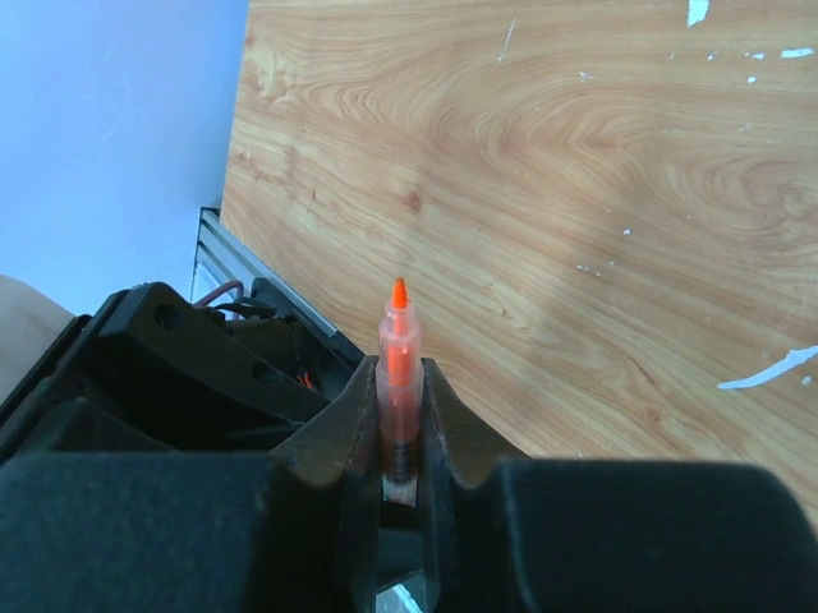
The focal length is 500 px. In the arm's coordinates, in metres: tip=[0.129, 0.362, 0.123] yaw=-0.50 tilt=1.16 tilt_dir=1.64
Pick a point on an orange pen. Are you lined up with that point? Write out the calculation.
Orange pen: at (399, 373)
Spot straight below the gripper: (592, 350)
Offset right in the image ~ 0.042 m, after correcting for the viewing angle (in raw pixels, the point is left of the landing spot)
Offset up in the image ~ 0.005 m, after correcting for the viewing angle (in raw pixels, the point is below the landing spot)
Image right, in the arm's axes = (cos(yaw), sin(yaw)) = (cos(-0.50), sin(-0.50)) = (0.878, -0.479)
Image up, in the arm's axes = (-sin(yaw), cos(yaw)) = (0.479, 0.878)
Move = offset right * image right + offset up * image up = 0.042 * (0.878, -0.479) + 0.005 * (0.479, 0.878) = (0.039, -0.016) m
Goal = tip + move = (0.129, 0.362) + (0.039, -0.016) = (0.168, 0.346) m
Distance to move = sqrt(0.039**2 + (-0.016)**2) = 0.042 m
Lined up (within 0.02 m)? 0.042 >= 0.02, so no
